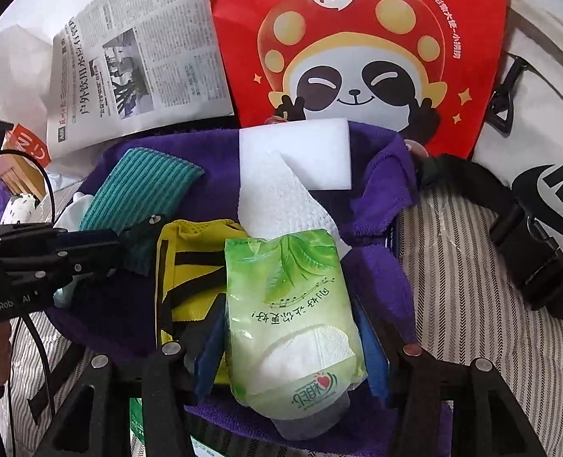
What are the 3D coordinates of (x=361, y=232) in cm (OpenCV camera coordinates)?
(4.7, 0.2, 14.6)

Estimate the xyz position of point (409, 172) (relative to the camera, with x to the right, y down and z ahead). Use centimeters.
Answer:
(8.8, -3.9, 15.8)

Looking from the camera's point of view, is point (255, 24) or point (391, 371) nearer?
point (391, 371)

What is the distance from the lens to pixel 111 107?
0.771 ft

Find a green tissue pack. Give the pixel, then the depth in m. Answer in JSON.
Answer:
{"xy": [291, 317], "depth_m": 0.094}

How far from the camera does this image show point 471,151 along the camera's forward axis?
17.1 centimetres

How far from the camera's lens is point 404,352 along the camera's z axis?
0.07m

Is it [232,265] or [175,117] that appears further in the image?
[175,117]

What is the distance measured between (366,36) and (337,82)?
0.152ft

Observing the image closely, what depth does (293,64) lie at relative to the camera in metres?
0.17

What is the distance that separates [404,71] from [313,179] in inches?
4.32

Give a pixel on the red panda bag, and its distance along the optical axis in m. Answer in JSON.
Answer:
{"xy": [353, 57], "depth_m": 0.150}

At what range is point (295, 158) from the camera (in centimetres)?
16.5

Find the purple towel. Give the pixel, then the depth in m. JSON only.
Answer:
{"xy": [382, 284], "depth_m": 0.116}

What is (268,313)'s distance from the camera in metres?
0.10

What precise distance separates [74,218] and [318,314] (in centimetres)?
23.4

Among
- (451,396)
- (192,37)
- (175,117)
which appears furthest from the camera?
(175,117)

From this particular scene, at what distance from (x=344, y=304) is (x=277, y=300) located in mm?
27

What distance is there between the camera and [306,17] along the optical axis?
138mm

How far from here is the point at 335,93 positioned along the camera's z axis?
17.8 cm
